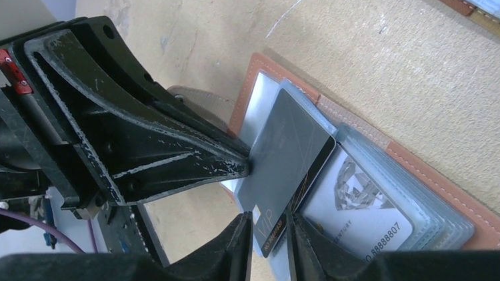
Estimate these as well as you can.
approach-axis distance from the jaw tips to the black credit card seen at (293, 145):
1.0 in
the black credit card seen at (293, 145) side-to-side offset relative to the gripper:
Right 0.5 in
